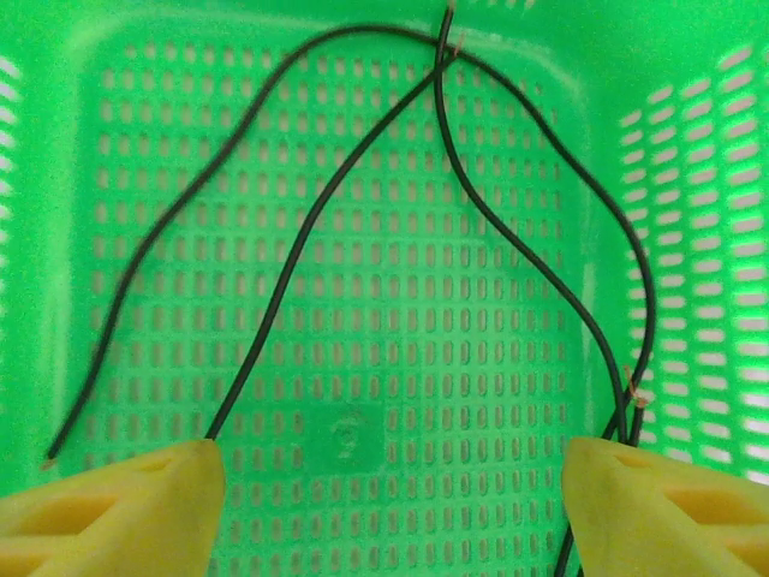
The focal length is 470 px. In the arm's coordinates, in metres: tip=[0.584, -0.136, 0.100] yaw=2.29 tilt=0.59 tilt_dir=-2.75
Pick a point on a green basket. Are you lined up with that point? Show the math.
Green basket: pixel (425, 379)
Where the gripper would land: (349, 410)
Error right in the image ≈ 0.028 m
Error up in the image ≈ 0.010 m
Image right, in the arm's axes = (cos(yaw), sin(yaw)) = (cos(2.29), sin(2.29)) = (-0.659, 0.752)
Image up, in the arm's axes = (-sin(yaw), cos(yaw)) = (-0.752, -0.659)
Move = error right × image right + error up × image up = 0.028 × (-0.659, 0.752) + 0.010 × (-0.752, -0.659) = (-0.026, 0.014) m
Target = tip + move = (0.584, -0.136) + (-0.026, 0.014) = (0.558, -0.122) m
Length of the move = √((-0.026)² + 0.014²) = 0.030 m
Lined up (within 0.02 m)? 0.030 ≥ 0.02, so no
